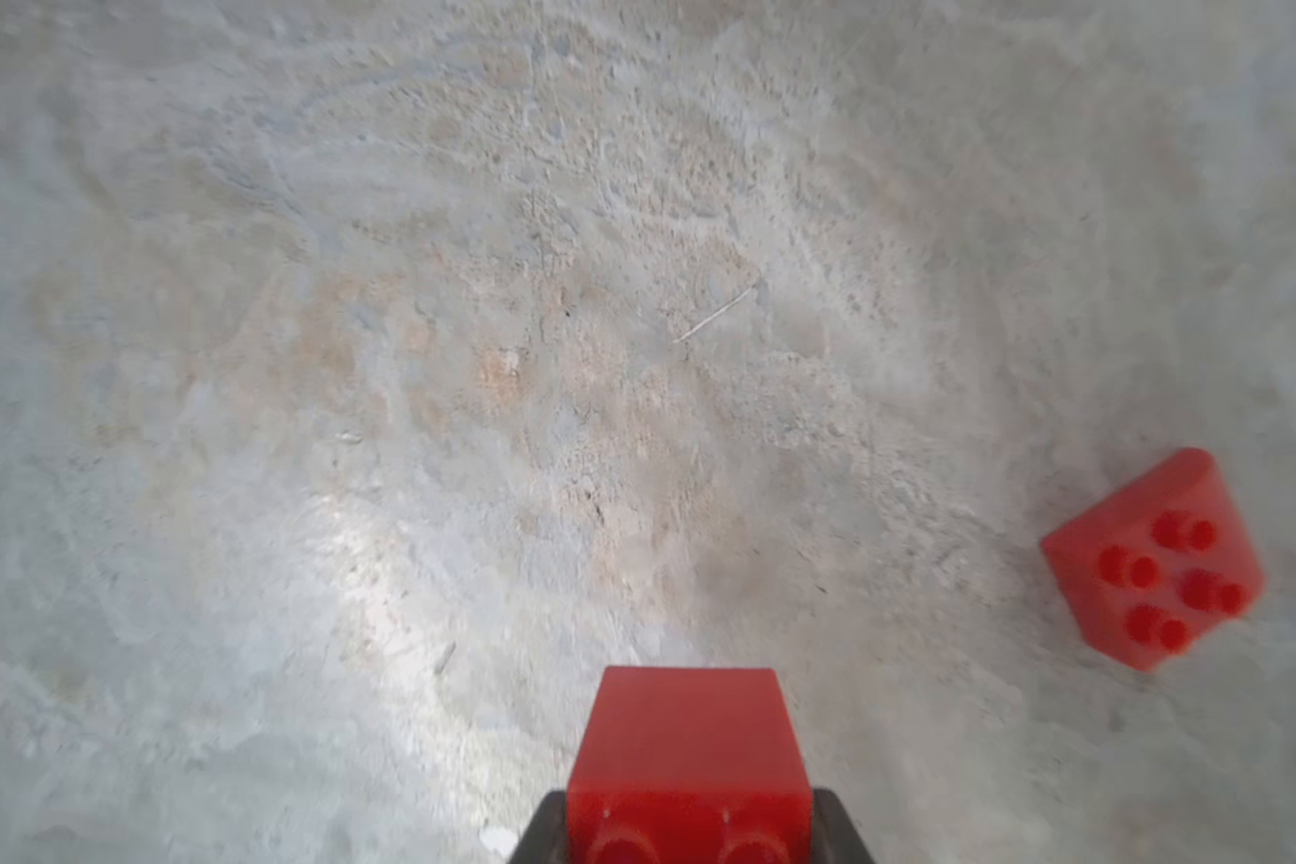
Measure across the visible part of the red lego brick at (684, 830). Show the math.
Physical size ≈ 3.0 cm
Opposite edges: (569, 830), (810, 830)
Size in pixels = 810 - 569 = 241 px
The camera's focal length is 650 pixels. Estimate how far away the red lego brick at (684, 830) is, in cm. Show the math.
Depth = focal length × physical size / size in pixels = 650 × 3.0 / 241 = 8.1 cm
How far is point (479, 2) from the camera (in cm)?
15.6
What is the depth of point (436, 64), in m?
0.16
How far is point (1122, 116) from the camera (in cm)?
16.9
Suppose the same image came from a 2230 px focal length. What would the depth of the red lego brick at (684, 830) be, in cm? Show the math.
Depth = focal length × physical size / size in pixels = 2230 × 3.0 / 241 = 27.8 cm
